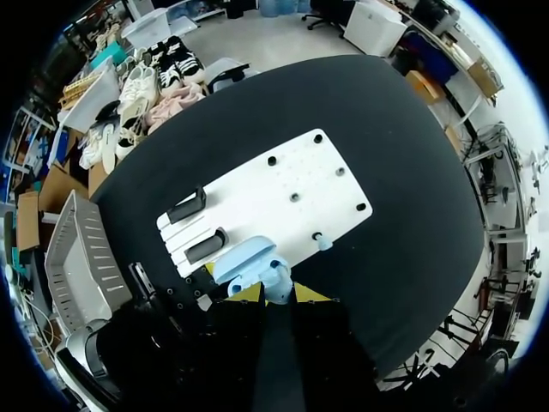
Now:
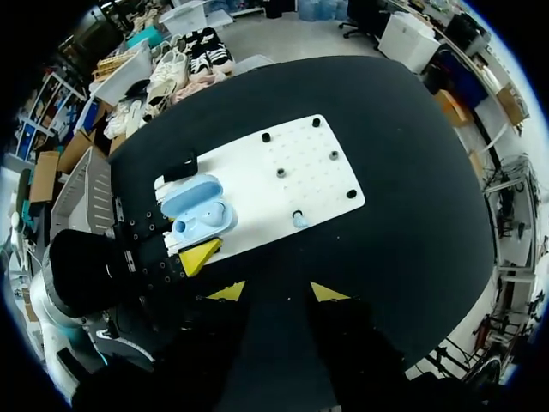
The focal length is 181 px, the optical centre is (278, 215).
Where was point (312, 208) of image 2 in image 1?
[329, 226]
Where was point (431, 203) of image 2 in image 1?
[425, 198]
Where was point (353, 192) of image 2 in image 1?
[363, 205]
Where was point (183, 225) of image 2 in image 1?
[238, 287]
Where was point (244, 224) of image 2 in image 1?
hidden
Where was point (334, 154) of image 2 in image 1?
[341, 170]
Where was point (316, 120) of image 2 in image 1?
[318, 136]
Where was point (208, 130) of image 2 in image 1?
[205, 158]
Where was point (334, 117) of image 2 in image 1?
[332, 130]
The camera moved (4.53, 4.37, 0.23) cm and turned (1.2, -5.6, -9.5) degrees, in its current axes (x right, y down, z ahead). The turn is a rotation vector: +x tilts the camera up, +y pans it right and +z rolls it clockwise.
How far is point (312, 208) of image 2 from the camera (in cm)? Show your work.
Same point in image 1: (329, 226)
Lens distortion: small
With the camera's turn undone = (329, 226) rotated by (-1.2, 5.6, 9.5) degrees = (346, 240)
Disparity in x = 346 − 312 = 34 px
Pixels from centre = 346 − 278 = 68 px
Depth = (focal length × move right − pixels from centre × move ahead) ÷ disparity = (181 × 4.53 − 68 × 0.23) ÷ 34 = (819.93 − 15.64) ÷ 34 = 804.29 ÷ 34 = 23.7 cm
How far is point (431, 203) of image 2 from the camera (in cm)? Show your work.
Same point in image 1: (425, 198)
Lens distortion: too large to triangulate
Depth by eye ≈ 23.7 cm
